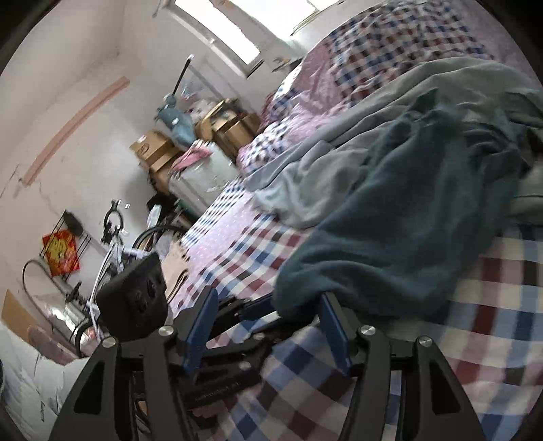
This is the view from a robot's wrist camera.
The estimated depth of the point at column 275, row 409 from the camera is 14 centimeters.
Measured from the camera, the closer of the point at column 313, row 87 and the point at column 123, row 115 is the point at column 313, row 87.
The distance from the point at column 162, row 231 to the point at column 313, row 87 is 151 centimeters.
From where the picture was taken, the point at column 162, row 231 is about 157 centimeters away.
